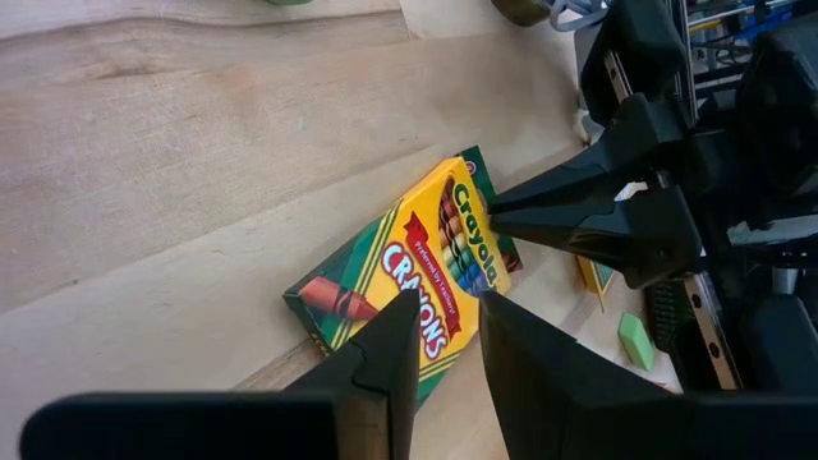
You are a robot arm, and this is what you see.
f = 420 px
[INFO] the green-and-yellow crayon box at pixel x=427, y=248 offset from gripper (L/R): 0.4 cm to the left
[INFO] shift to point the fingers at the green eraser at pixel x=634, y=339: 16.7 cm to the right, then 13.6 cm down
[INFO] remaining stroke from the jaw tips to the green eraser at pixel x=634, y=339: 18.5 cm
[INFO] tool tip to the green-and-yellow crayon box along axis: 5.4 cm
